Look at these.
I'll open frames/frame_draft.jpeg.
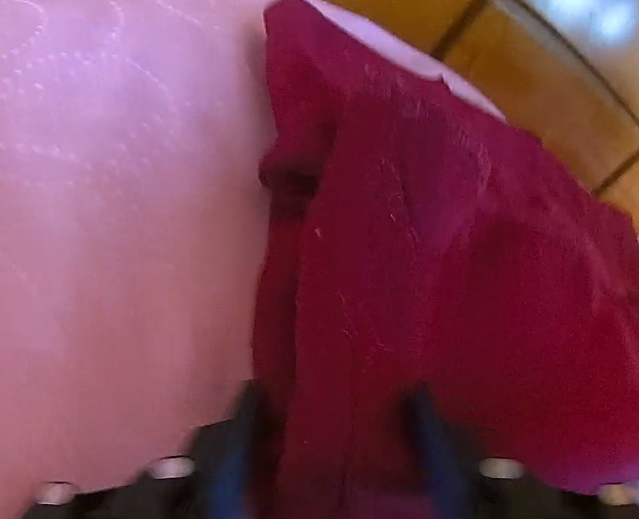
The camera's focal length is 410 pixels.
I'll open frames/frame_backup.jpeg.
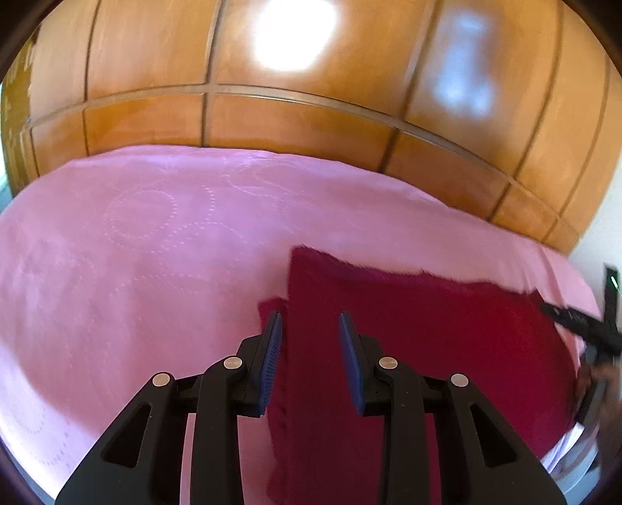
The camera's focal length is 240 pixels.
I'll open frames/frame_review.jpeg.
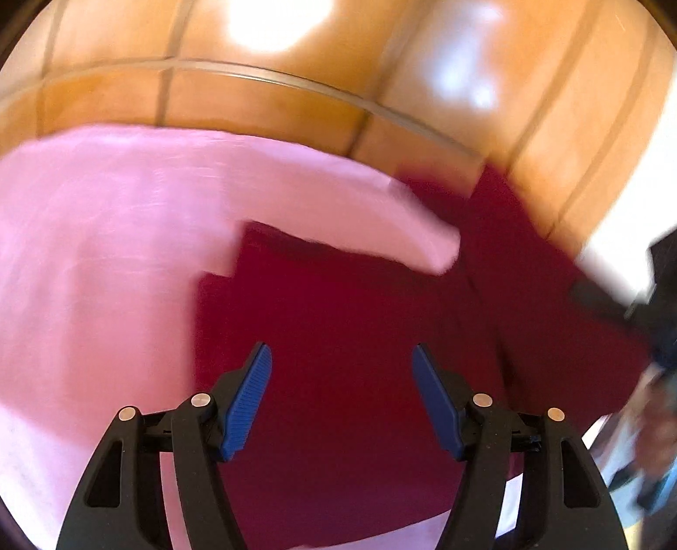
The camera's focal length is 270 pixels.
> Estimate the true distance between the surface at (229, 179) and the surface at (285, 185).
3.2 inches.
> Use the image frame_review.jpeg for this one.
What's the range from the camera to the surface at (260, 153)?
15.7 inches.
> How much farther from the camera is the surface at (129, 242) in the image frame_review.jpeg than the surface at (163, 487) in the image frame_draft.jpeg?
5.2 inches.
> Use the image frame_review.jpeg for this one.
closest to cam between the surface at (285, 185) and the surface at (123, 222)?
The surface at (123, 222).
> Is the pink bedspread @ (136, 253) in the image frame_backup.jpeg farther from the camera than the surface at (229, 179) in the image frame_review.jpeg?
Nope.
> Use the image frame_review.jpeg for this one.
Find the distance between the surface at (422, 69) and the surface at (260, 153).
13.7 inches.
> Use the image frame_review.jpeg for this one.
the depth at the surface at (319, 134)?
18.6 inches.
